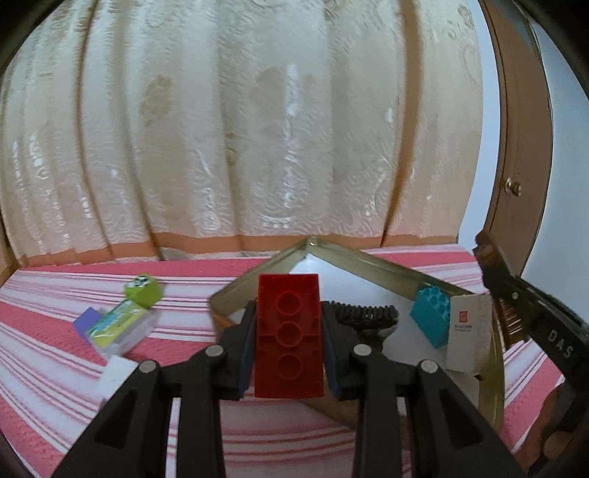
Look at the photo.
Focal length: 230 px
The blue brick near x=431, y=319 is more remote from the camera than the red brick near x=288, y=330 by 10.7 cm.
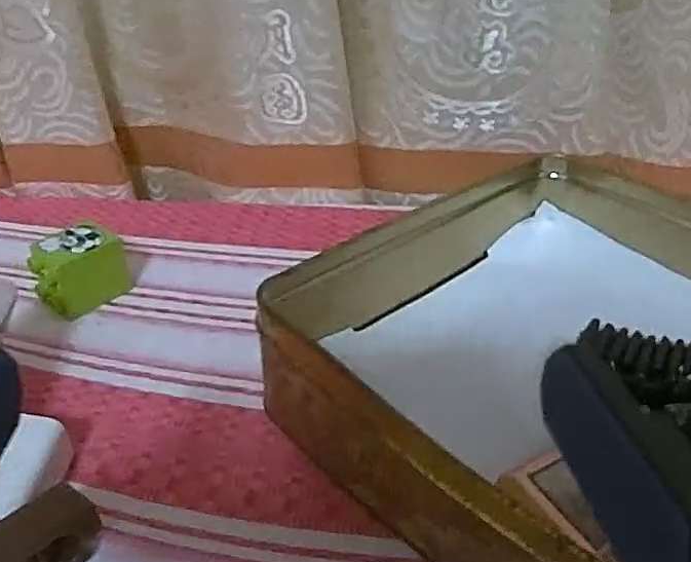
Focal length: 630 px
The point at x=615, y=313 is more remote from the camera than the tin near x=359, y=422 by 9.3 cm.
